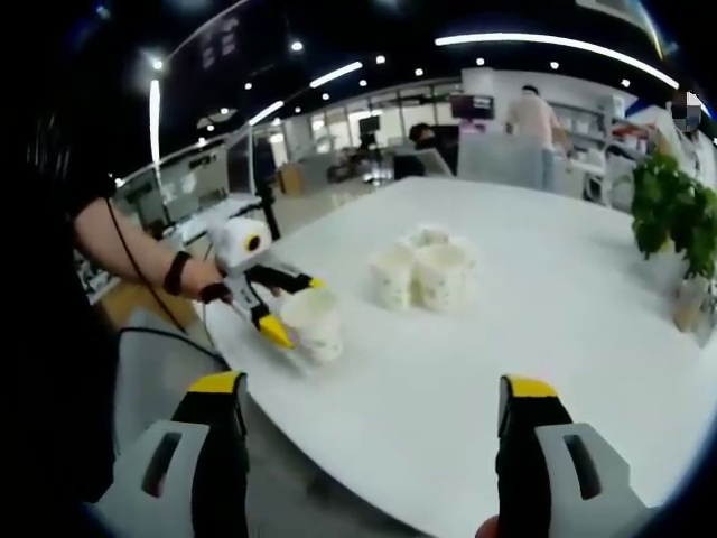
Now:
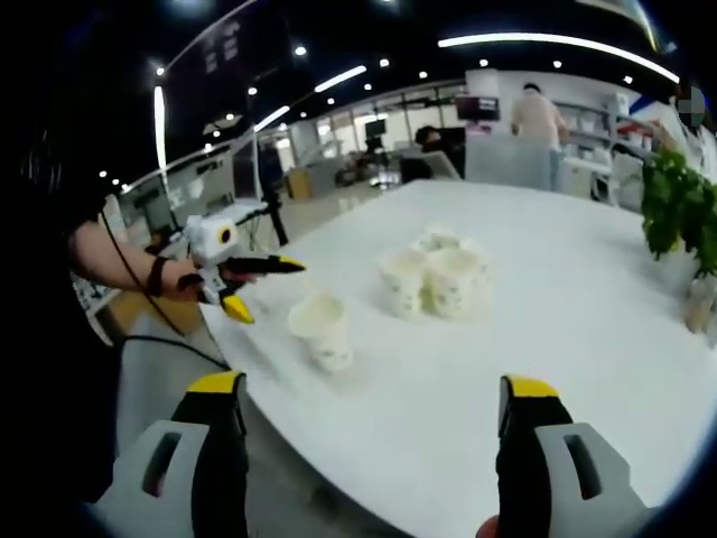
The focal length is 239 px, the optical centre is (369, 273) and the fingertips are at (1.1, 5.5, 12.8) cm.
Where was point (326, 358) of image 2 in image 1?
[318, 348]
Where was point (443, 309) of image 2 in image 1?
[431, 303]
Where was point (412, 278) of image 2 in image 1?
[402, 272]
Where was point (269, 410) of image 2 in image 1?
[264, 402]
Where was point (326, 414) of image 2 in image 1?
[318, 403]
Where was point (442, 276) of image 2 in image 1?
[431, 271]
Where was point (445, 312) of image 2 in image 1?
[434, 305]
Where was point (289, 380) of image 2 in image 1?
[281, 369]
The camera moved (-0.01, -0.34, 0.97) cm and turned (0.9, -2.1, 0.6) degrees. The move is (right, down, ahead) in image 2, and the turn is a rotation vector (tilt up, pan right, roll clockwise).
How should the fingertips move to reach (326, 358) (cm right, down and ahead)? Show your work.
Same point in image 1: (318, 348)
Lens distortion: small
With the camera's turn undone = (318, 348) rotated by (-0.9, 2.1, -0.6) degrees = (328, 352)
Parallax in y = 352 - 358 = -6 px, too small to triangulate
Depth by eye ≈ 27.9 cm
Right of the camera ≈ -5.3 cm
Down from the camera ≈ 10.5 cm
Offset = (right, down, depth) - fingertips = (-5.3, 10.5, 27.9) - (1.1, 5.5, 12.8) = (-6.4, 5.0, 15.1) cm
Between the fingers? no
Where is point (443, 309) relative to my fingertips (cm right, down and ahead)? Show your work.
Same point in image 1: (431, 303)
Lens distortion: small
With the camera's turn undone = (431, 303) rotated by (-0.9, 2.1, -0.6) degrees = (441, 306)
Parallax in y = 306 - 309 = -3 px, too small to triangulate
Depth by eye ≈ 33.5 cm
Right of the camera ≈ 10.7 cm
Down from the camera ≈ 5.4 cm
Offset = (right, down, depth) - fingertips = (10.7, 5.4, 33.5) - (1.1, 5.5, 12.8) = (9.6, -0.1, 20.7) cm
Between the fingers? no
